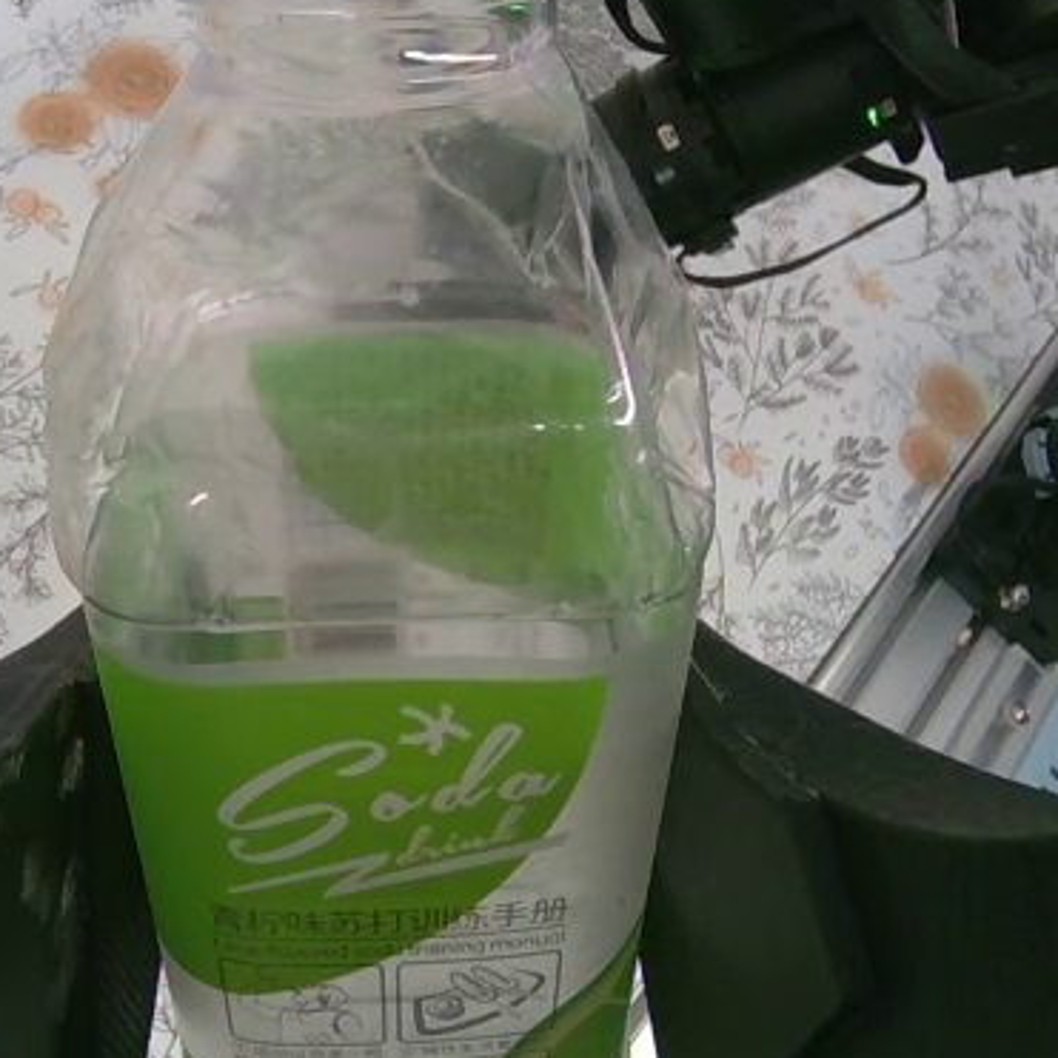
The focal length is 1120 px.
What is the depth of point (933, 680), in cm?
47.2
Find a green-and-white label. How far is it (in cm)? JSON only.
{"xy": [400, 865], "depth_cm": 9.3}
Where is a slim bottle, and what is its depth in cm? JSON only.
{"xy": [380, 506], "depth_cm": 8.2}
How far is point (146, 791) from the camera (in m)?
0.095
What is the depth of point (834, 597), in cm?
47.3
